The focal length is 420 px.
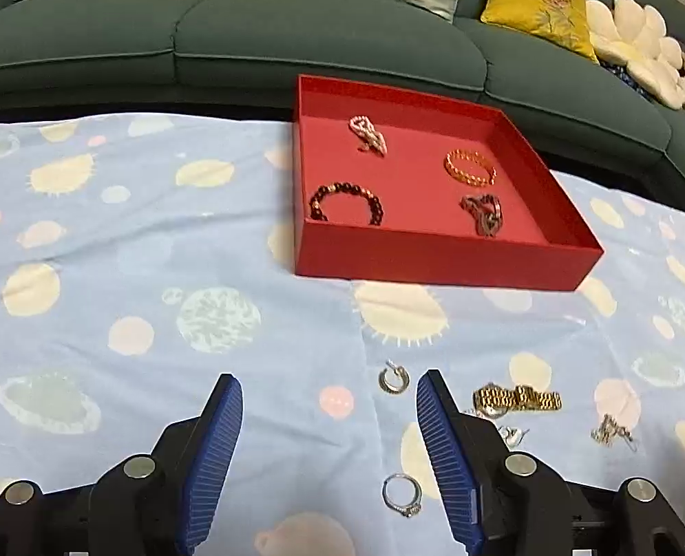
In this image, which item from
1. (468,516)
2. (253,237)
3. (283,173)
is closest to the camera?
(468,516)

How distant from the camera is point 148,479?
0.070 meters

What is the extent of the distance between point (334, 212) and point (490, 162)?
0.705ft

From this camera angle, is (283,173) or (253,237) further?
(283,173)

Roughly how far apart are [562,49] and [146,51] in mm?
1157

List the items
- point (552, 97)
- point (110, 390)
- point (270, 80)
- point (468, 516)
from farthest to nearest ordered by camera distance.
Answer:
point (552, 97) > point (270, 80) > point (110, 390) > point (468, 516)

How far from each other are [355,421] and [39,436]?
175 millimetres

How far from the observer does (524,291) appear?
0.318 metres

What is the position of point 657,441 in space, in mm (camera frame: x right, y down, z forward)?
(237, 122, 238)

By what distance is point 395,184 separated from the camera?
0.384 meters

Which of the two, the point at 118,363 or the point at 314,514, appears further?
the point at 118,363

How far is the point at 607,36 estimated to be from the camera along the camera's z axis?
1137mm

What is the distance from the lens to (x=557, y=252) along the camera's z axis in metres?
0.289

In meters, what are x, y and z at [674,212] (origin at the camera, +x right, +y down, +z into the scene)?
(0.515, -0.100, 0.509)

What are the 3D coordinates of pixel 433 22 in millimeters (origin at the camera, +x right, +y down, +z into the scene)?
(237, -656, 940)

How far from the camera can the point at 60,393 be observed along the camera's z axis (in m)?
0.193

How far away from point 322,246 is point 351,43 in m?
0.726

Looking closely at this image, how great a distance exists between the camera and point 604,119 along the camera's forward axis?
36.70 inches

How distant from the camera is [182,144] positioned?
0.371 m

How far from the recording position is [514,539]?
63mm

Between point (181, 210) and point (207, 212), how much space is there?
21 mm

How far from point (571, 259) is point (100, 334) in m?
0.332

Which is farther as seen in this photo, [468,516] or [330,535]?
[330,535]
